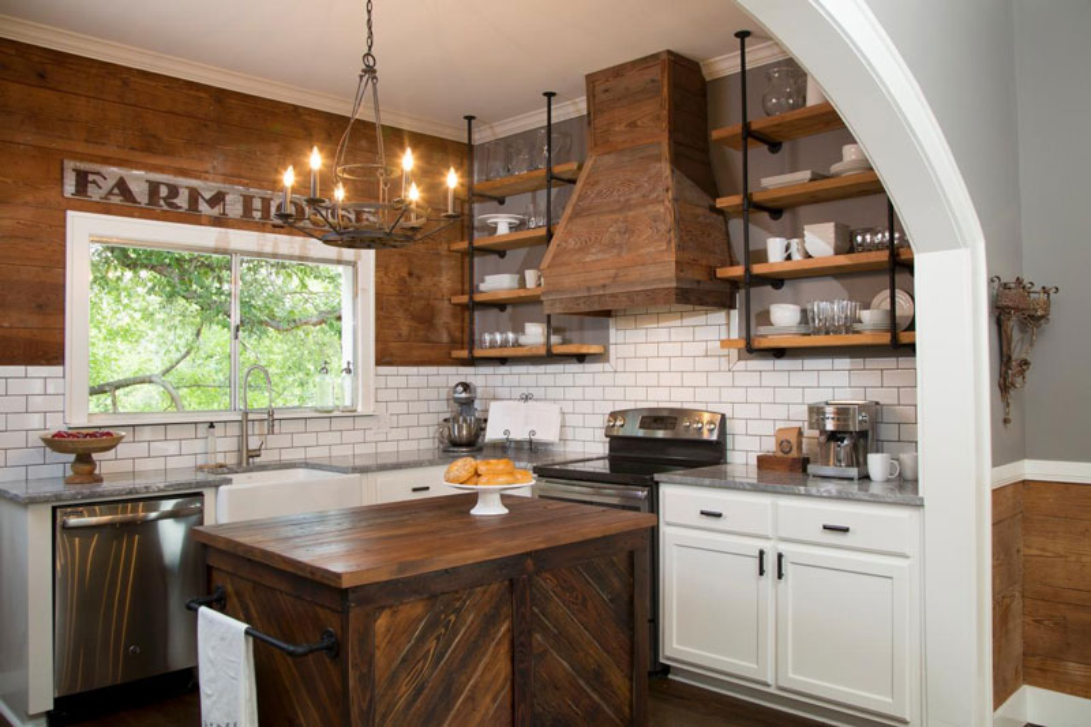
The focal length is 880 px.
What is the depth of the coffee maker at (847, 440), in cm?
369.1
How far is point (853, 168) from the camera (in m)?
3.79
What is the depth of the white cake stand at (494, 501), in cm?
286.9
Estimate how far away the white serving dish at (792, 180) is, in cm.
398.8
